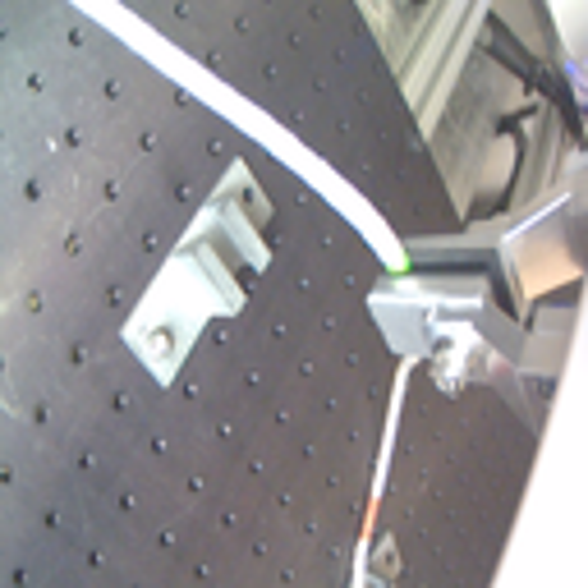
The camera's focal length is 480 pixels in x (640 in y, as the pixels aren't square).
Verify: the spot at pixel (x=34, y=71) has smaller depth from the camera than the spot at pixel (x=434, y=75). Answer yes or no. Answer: Yes
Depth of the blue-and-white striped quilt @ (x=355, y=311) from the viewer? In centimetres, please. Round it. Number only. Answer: Blue-and-white striped quilt not visible
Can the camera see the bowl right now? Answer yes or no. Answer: No
